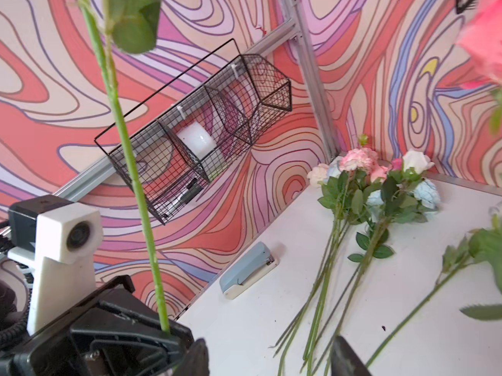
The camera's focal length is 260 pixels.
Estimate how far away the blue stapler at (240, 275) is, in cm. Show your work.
Real span ≈ 14.2 cm
Edge pixels: (222, 291), (270, 251)
Span in the image = √((270 - 222)² + (291 - 251)²) = 62 px
Distance = focal length × real span / span in the image = 260 × 14.2 / 62 = 59.5 cm
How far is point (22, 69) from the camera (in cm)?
41.7
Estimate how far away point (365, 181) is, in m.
0.628
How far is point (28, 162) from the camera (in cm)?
45.4
